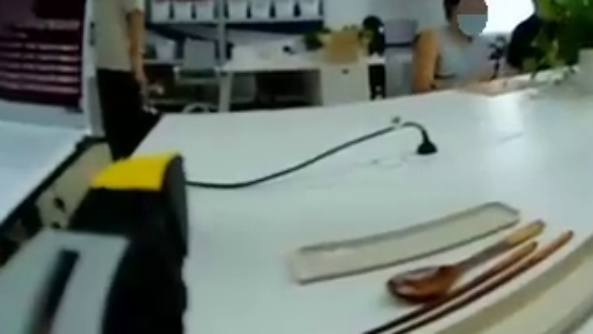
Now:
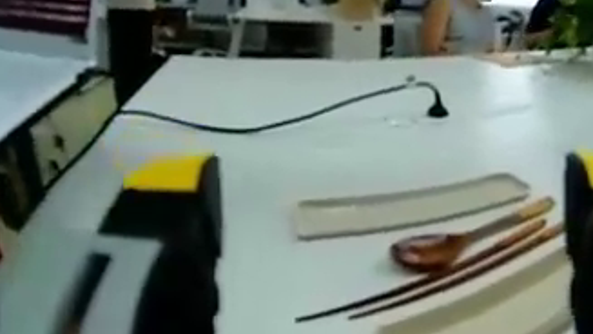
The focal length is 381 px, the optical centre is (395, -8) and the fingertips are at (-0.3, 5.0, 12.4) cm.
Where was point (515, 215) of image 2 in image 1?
[504, 241]
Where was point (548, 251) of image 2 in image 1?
[541, 271]
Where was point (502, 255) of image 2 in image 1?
[496, 279]
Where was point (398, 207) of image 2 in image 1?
[392, 245]
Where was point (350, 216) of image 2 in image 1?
[347, 258]
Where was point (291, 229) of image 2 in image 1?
[289, 275]
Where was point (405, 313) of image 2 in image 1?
out of view
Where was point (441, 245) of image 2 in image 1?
[435, 277]
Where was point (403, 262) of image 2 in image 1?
[400, 295]
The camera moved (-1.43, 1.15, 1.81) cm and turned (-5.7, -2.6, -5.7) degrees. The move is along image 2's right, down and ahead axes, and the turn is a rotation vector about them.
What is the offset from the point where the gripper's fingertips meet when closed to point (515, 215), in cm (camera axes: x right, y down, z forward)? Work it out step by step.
In image 1: (504, 241)
Lens distortion: too large to triangulate
Estimated depth ≈ 29.3 cm
Right of the camera ≈ 11.1 cm
Down from the camera ≈ 20.5 cm
Offset = (right, down, depth) − fingertips = (11.1, 20.5, 29.3) − (-0.3, 5.0, 12.4) = (11.4, 15.5, 16.9) cm
Between the fingers? no
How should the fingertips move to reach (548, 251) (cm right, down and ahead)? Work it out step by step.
In image 1: (541, 271)
Lens distortion: too large to triangulate
Estimated depth ≈ 24.0 cm
Right of the camera ≈ 12.6 cm
Down from the camera ≈ 21.3 cm
Offset = (right, down, depth) − fingertips = (12.6, 21.3, 24.0) − (-0.3, 5.0, 12.4) = (12.9, 16.3, 11.6) cm
Between the fingers? no
